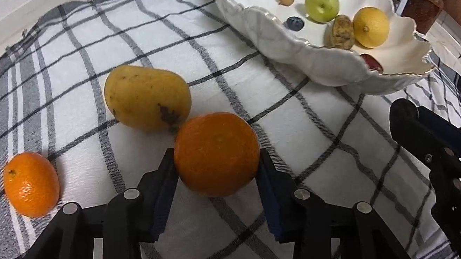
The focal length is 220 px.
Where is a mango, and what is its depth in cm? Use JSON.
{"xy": [147, 98], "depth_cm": 13.2}
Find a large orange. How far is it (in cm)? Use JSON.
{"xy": [217, 154], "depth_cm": 9.5}
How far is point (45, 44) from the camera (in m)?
0.221
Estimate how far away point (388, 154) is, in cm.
14.6
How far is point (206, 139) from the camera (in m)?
0.098
